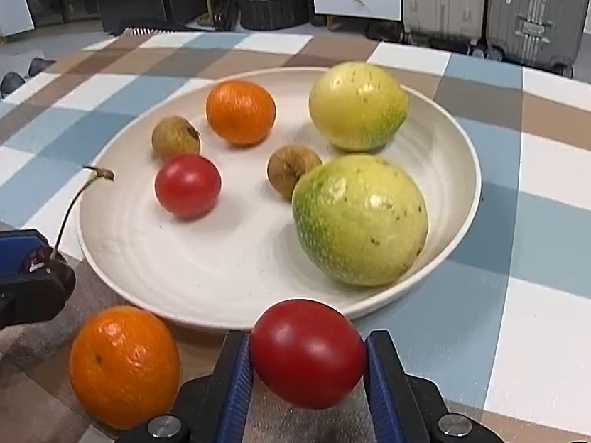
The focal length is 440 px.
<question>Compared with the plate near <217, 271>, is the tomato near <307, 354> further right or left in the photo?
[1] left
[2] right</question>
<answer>2</answer>
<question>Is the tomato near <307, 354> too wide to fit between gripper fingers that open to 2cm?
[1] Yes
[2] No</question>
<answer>1</answer>
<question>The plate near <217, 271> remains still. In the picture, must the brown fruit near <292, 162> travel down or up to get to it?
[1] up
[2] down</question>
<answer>2</answer>
